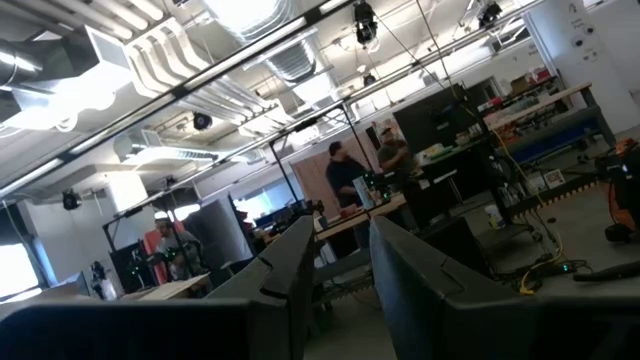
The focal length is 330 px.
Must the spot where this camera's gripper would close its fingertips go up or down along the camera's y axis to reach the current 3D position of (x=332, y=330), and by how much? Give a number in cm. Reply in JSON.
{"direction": "down", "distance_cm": 127.7}

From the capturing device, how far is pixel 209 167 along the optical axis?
209.37 inches

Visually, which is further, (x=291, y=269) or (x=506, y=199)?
(x=506, y=199)

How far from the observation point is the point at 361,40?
405.7 cm

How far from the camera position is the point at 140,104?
3577 millimetres

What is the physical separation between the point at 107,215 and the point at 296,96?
345.3 cm

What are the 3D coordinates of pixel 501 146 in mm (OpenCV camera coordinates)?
(1628, -297, 2868)

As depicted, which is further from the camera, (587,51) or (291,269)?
(587,51)

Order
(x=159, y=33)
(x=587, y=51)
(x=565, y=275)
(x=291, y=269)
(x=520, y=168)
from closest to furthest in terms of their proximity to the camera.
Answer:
(x=291, y=269) → (x=565, y=275) → (x=159, y=33) → (x=520, y=168) → (x=587, y=51)

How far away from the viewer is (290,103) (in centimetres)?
509.2

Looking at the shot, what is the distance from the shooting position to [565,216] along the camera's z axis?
3.022 metres

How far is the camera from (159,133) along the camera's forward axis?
15.201 feet

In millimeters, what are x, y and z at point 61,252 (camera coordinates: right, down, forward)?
(-3642, 1029, 4555)

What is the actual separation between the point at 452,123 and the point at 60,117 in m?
3.286

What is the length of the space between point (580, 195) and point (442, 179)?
167.6cm

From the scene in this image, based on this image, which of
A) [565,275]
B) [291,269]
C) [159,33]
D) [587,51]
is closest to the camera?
[291,269]

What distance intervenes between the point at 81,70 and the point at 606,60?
19.090 feet

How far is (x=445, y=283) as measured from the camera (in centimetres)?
6.4

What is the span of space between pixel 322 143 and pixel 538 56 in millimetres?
3476

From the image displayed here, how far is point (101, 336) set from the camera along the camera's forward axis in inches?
1.43

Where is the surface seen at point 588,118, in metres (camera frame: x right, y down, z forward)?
(3.065, -0.697, 3.639)

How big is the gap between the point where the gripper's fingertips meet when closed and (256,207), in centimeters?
500.6

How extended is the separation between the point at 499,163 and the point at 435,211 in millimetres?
1017

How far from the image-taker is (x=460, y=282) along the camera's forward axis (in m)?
0.063

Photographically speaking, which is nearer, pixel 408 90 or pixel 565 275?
pixel 565 275

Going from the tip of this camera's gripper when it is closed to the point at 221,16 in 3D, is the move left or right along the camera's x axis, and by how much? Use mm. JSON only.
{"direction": "left", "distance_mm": 752}

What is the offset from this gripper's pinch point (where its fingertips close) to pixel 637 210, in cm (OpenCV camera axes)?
(198.9, 17.3, 190.4)
